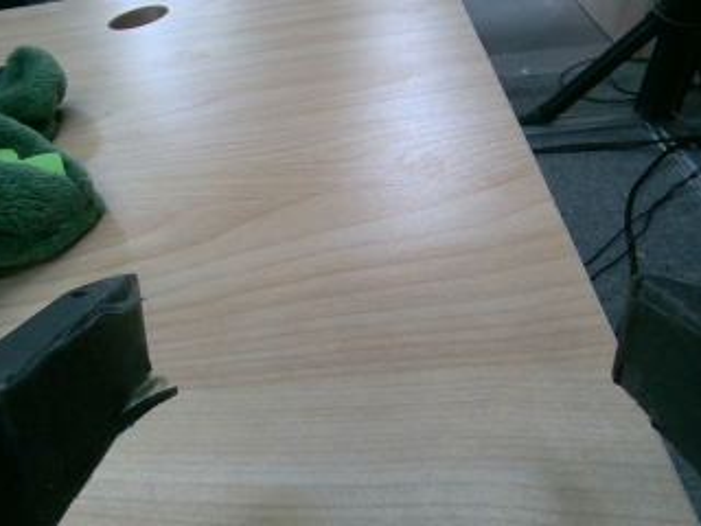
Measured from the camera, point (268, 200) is 19.7 cm away.
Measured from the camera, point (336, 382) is 13.6 cm away.
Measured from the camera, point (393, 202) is 18.6 cm away.
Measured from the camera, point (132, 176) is 22.1 cm away.
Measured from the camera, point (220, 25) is 34.5 cm away.
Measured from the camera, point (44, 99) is 24.7 cm away.
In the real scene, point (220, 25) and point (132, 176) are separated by 18.2 cm, point to point.
